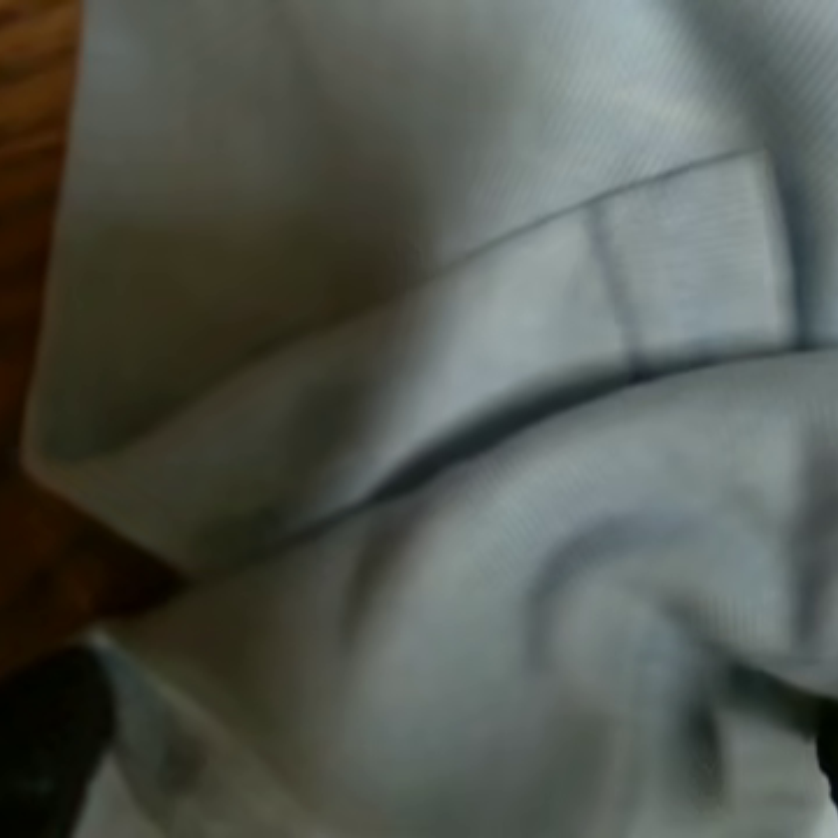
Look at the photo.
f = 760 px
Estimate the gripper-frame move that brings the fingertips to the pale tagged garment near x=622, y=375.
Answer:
right: 2.0 centimetres; up: 3.6 centimetres; forward: 1.7 centimetres
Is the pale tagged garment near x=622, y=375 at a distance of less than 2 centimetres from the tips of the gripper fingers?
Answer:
nope
